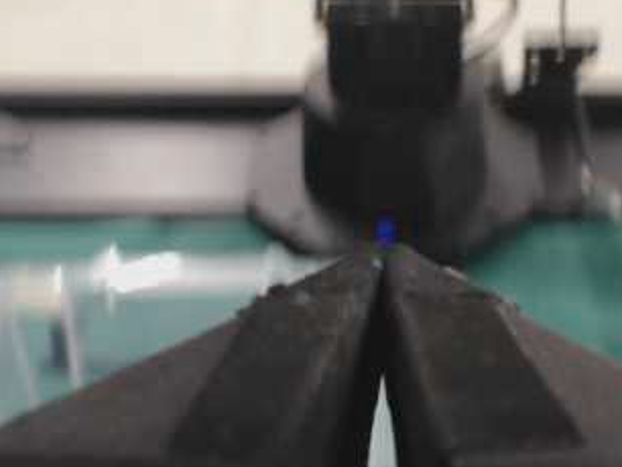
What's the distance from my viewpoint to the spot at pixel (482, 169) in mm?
810
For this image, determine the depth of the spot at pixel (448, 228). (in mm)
788
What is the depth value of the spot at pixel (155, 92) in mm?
924
